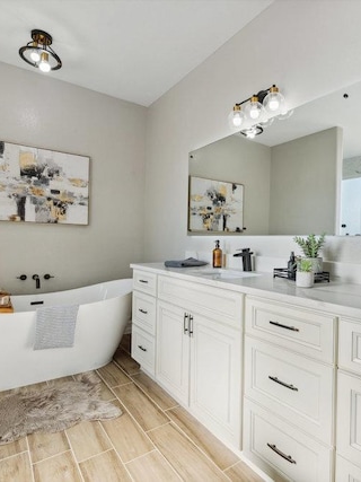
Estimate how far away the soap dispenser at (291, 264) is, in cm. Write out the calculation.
Opposite edges: (292, 251), (292, 280)
True span ≈ 16.5 cm
Span in the image = 280 - 251 = 29 px
Focal length ≈ 290 px
Distance from the camera = focal length × true span / span in the image = 290 × 16.5 / 29 = 165.0 cm
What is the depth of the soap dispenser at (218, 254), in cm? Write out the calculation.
Opposite edges: (217, 239), (217, 268)
True span ≈ 23.4 cm
Span in the image = 268 - 239 = 29 px
Distance from the camera = focal length × true span / span in the image = 290 × 23.4 / 29 = 234.0 cm
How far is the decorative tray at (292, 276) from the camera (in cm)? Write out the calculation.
Opposite edges: (272, 273), (330, 277)
True span ≈ 32.9 cm
Span in the image = √((330 - 272)² + (277 - 273)²) = 58 px
Distance from the camera = focal length × true span / span in the image = 290 × 32.9 / 58 = 164.5 cm
